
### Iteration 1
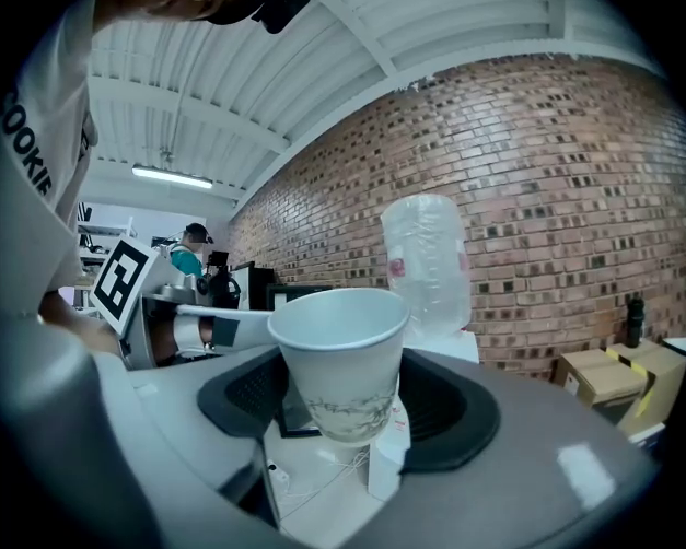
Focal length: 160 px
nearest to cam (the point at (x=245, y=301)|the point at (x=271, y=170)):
the point at (x=245, y=301)

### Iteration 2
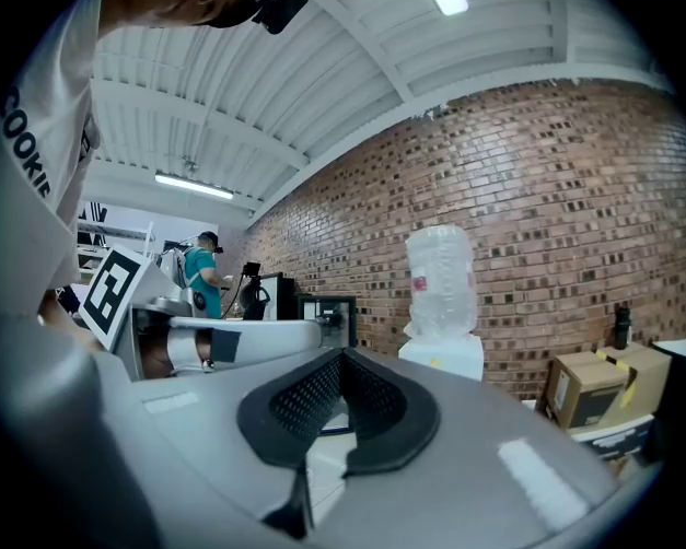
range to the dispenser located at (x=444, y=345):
0.500 meters
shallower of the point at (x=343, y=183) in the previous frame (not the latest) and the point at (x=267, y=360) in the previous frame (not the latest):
the point at (x=267, y=360) in the previous frame (not the latest)
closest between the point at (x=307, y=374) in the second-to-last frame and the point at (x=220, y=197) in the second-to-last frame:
the point at (x=307, y=374) in the second-to-last frame
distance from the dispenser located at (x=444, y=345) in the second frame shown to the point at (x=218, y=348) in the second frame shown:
0.633 meters
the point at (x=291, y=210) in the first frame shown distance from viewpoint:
1.453 meters
